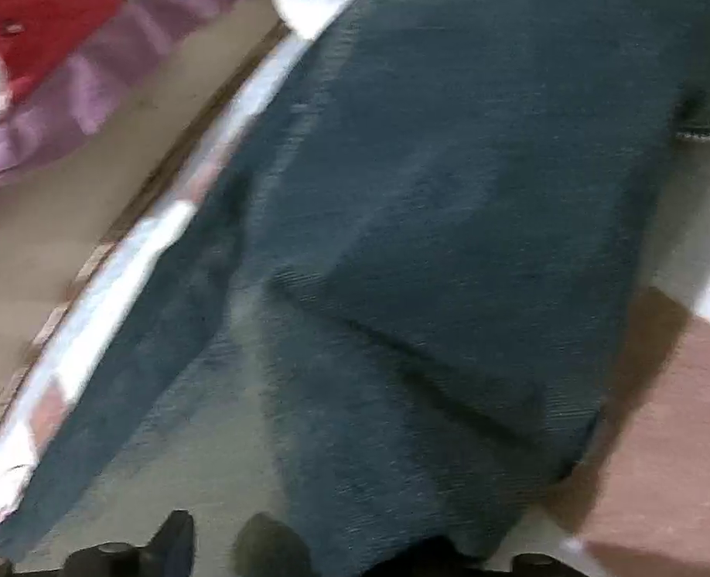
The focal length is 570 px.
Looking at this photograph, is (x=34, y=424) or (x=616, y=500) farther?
(x=34, y=424)

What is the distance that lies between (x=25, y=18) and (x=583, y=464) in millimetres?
333

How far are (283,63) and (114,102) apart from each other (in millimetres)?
109

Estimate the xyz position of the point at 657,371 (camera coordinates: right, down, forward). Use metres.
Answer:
(0.076, 0.017, 0.129)

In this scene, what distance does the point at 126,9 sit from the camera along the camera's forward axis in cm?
30.5

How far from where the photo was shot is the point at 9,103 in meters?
0.258

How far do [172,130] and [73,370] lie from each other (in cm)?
17.3

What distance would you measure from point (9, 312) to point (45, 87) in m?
0.168

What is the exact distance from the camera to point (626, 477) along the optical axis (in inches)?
4.73

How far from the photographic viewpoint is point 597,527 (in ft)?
0.385

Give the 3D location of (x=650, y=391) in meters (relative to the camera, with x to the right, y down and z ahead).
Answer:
(0.074, 0.022, 0.127)

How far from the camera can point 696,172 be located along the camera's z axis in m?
0.149

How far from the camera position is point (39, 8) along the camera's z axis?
10.46 inches

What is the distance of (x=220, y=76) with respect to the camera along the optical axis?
371mm

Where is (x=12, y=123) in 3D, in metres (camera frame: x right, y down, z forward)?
(-0.176, -0.097, 0.261)

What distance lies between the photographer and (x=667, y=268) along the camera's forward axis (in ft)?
0.462

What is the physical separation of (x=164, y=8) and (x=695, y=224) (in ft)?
1.045

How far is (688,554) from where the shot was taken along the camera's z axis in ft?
0.333

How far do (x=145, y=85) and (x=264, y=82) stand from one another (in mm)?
77
